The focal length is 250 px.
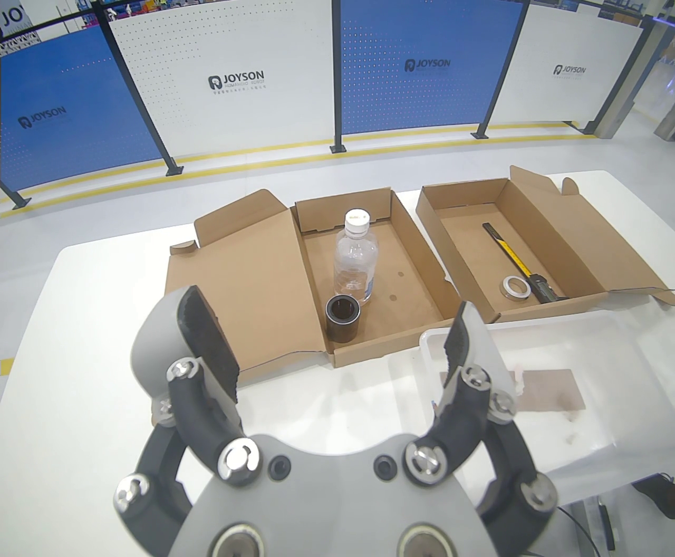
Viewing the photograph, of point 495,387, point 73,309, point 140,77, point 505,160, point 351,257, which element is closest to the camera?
point 495,387

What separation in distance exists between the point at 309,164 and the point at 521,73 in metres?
2.07

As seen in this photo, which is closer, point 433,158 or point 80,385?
point 80,385

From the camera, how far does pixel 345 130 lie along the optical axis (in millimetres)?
2261

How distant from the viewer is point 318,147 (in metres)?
2.33

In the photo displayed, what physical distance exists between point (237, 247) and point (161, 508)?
1.540ft

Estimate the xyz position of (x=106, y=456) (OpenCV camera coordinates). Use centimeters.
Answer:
(-31.6, 23.2, 32.3)

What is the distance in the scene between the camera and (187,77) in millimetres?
1722

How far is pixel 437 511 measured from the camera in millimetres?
54

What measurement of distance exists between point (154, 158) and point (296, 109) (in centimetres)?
131.0

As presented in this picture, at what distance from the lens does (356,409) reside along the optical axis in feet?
1.18

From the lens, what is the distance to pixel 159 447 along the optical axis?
75 mm

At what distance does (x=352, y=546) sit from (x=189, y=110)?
261.7cm

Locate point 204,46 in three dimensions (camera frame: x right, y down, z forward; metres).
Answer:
(-0.880, -1.664, 1.602)

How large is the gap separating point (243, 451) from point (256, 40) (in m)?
2.42

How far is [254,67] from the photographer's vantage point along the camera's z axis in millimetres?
1762

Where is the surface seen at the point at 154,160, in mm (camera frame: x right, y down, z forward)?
(-1583, -1153, 2153)

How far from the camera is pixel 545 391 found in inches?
14.28

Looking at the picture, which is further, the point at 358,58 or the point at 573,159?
the point at 573,159

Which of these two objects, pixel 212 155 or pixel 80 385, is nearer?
pixel 80 385

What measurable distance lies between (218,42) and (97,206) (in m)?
1.58

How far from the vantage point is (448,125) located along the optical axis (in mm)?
2386

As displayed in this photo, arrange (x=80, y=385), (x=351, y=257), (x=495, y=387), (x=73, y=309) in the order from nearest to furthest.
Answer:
1. (x=495, y=387)
2. (x=351, y=257)
3. (x=80, y=385)
4. (x=73, y=309)
